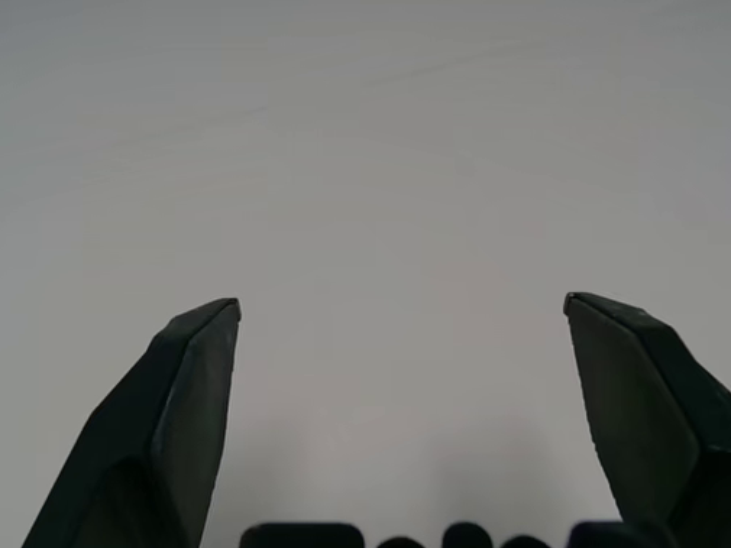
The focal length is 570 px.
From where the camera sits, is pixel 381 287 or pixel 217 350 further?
pixel 381 287

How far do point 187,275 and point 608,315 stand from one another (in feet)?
0.64

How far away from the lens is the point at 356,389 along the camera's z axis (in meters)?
0.21

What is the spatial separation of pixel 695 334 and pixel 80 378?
23.9 cm

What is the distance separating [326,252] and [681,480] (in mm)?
197

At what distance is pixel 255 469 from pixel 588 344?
0.12 metres

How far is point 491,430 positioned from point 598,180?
0.516ft

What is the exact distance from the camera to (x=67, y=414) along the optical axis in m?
0.20

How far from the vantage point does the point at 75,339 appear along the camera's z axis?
9.21 inches

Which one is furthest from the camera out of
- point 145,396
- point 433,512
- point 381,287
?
point 381,287

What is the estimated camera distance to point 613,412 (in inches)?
4.09

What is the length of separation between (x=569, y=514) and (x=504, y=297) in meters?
0.09

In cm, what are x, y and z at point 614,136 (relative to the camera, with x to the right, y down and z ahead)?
(13.8, -7.6, 31.9)

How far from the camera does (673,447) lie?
0.08 m

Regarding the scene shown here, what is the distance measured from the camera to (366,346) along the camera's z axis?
22.8 centimetres

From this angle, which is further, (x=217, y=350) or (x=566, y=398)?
(x=566, y=398)

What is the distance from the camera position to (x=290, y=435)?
7.82 inches

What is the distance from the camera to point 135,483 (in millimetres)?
76

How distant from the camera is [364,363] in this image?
22.2cm

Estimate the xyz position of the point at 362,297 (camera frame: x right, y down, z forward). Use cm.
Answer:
(-0.1, 1.0, 24.4)

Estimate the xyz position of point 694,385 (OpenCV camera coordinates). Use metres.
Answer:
(0.050, 0.017, 0.086)

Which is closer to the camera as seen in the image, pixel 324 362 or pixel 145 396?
pixel 145 396

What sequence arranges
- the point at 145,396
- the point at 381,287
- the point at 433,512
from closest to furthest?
1. the point at 145,396
2. the point at 433,512
3. the point at 381,287
